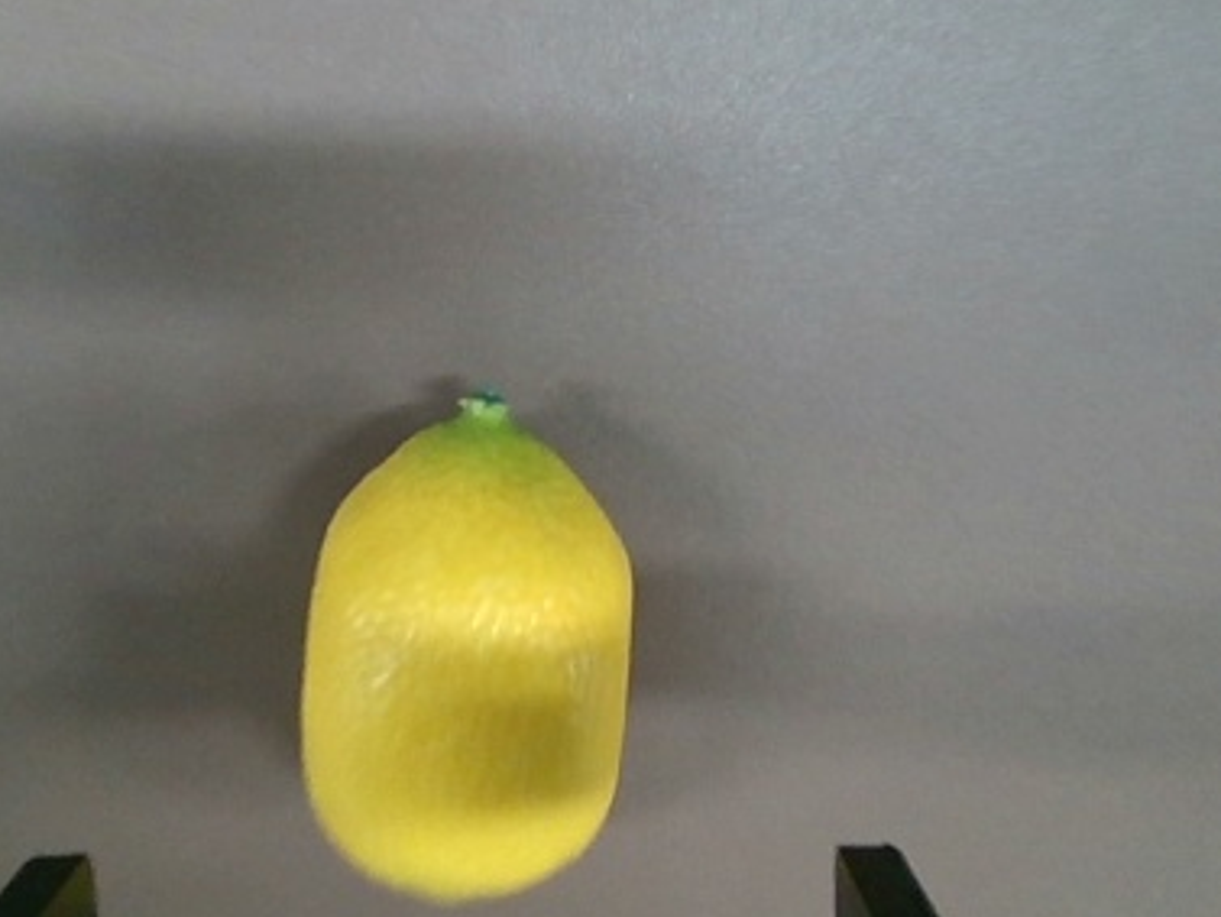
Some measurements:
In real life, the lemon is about 9 cm long.
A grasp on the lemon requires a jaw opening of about 5 cm.
